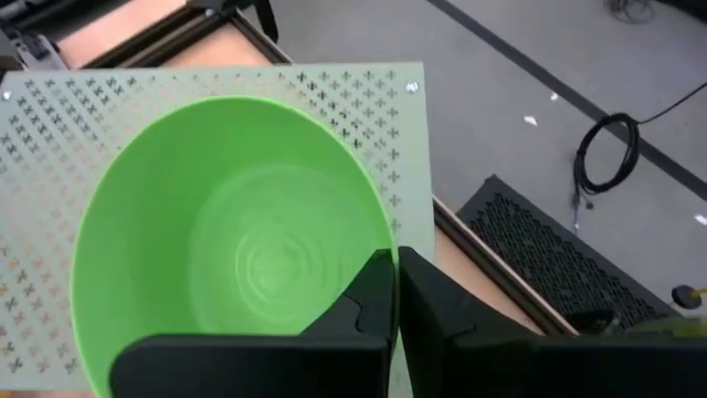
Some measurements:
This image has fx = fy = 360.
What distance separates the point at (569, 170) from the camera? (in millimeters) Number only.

1111

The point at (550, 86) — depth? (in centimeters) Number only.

124.5

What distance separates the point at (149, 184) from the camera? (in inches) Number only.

5.2

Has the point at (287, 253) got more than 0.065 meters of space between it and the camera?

Yes.

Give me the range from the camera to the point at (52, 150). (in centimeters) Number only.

24.6

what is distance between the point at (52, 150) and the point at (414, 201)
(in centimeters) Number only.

25.2

